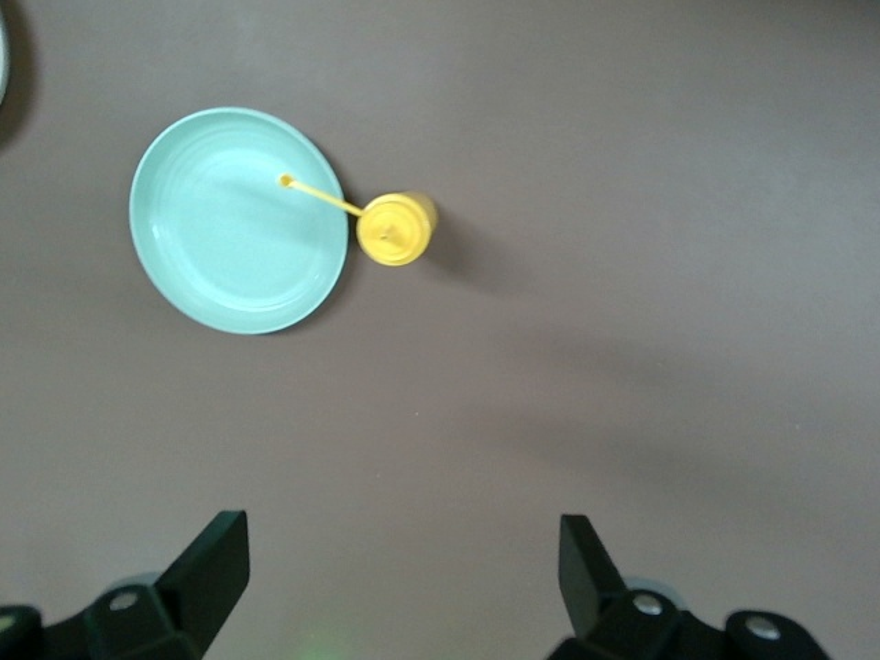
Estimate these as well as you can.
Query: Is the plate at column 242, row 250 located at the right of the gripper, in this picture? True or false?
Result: False.
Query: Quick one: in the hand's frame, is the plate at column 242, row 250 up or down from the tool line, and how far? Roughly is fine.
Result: 10 centimetres up.
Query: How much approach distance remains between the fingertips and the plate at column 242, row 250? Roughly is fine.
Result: 35 centimetres.
